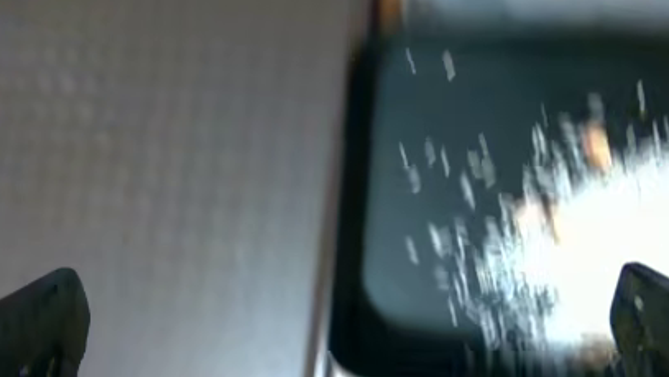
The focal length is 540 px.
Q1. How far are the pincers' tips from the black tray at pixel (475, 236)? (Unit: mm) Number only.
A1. 217

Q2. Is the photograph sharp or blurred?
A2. Noticeably blurred

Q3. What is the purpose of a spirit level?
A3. A spirit level is used to check whether a surface is horizontal or vertical.

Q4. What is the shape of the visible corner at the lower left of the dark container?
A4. The corner is rounded.

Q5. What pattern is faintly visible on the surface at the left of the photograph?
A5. A faint grid-like pattern

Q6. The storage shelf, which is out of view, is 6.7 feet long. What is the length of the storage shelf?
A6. 6.7 feet

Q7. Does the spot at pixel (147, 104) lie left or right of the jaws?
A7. left

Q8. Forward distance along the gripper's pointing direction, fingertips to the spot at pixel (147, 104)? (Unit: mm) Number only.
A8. 246

